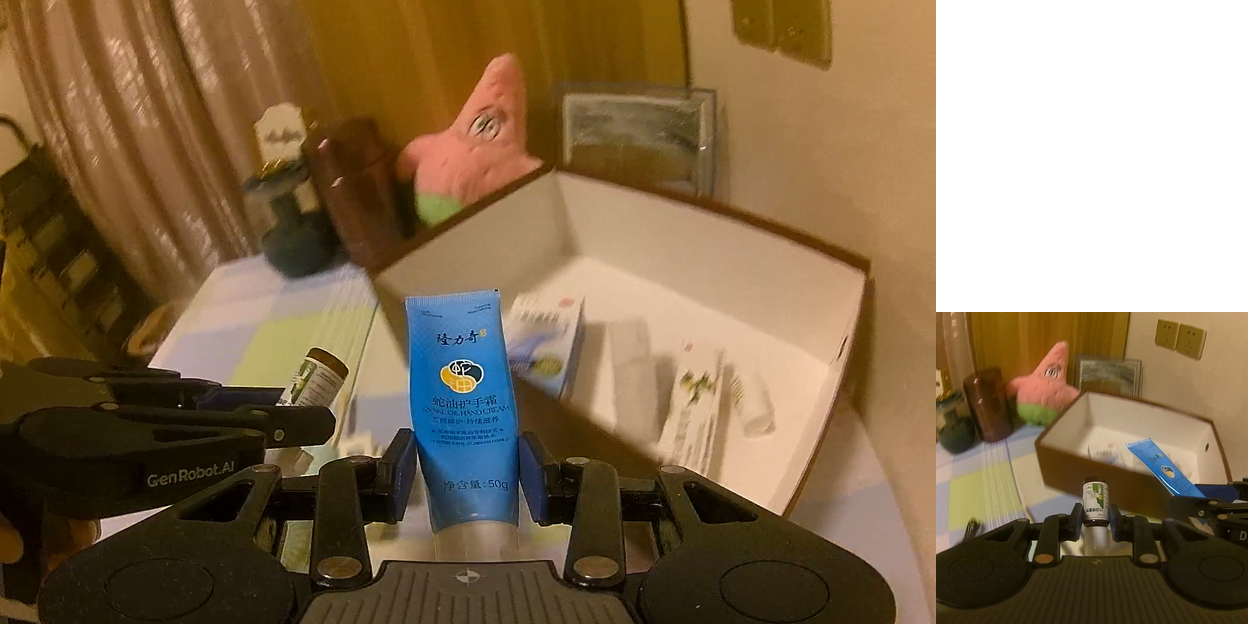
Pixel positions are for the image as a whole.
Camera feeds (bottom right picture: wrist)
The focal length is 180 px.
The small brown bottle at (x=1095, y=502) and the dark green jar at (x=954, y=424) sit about 18.1 in from each other.
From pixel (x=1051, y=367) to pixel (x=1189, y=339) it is 15.1 in.
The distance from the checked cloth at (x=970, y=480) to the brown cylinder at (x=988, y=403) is 7.6 in.
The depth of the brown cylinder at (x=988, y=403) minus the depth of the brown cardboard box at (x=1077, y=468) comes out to 3.8 in.
